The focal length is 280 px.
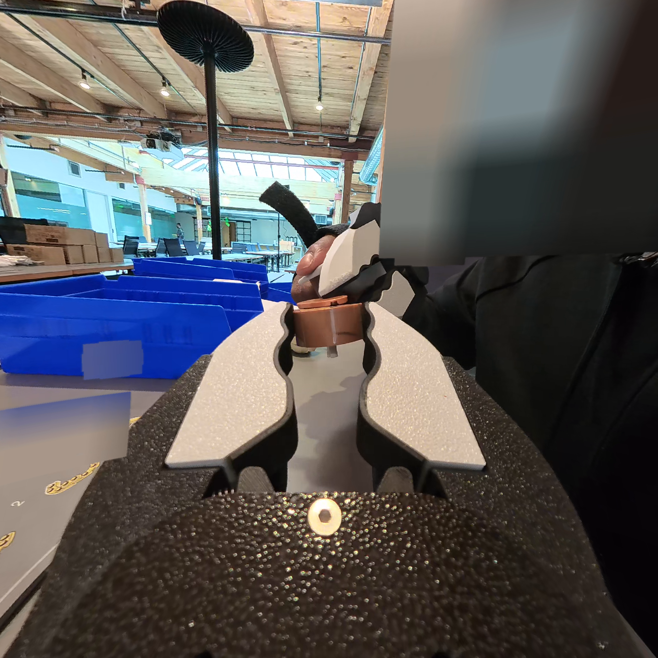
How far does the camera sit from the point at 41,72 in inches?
162.09

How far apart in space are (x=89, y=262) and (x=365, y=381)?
303.6cm

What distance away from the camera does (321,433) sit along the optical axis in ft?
0.890

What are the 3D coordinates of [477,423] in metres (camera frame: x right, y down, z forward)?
(0.038, 0.024, 0.070)

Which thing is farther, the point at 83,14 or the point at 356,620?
the point at 83,14

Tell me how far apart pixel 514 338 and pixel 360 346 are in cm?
27.7

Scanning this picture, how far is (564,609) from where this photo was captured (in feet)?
0.130

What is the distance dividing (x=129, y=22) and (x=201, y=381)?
14.193ft

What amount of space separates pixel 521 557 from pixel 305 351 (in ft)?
1.410

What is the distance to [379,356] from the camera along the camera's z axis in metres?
0.092

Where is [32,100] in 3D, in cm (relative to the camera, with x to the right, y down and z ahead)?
(-522.8, -401.5, 486.0)

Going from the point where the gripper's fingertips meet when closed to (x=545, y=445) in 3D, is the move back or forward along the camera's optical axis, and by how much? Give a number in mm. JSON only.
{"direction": "forward", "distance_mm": 91}

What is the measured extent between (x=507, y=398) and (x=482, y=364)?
2.18 inches

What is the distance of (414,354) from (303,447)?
0.194m

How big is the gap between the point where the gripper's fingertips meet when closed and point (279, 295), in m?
0.786

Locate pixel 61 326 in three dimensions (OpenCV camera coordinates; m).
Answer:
(-0.306, -0.003, 0.317)

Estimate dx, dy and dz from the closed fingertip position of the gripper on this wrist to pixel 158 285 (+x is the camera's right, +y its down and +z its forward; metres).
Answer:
(-0.311, -0.069, 0.362)

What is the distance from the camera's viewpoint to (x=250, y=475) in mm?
58

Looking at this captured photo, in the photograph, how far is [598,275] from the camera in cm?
22.4

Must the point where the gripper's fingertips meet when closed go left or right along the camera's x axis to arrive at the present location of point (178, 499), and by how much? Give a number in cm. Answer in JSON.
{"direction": "left", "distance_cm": 2.9}

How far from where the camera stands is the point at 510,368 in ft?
0.952

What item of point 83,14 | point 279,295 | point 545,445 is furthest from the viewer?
point 83,14

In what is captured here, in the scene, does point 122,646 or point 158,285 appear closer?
point 122,646

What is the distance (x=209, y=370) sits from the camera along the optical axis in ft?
0.281

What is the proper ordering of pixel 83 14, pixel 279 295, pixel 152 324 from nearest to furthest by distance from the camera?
pixel 152 324
pixel 279 295
pixel 83 14

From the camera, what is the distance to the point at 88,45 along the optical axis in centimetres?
362.1
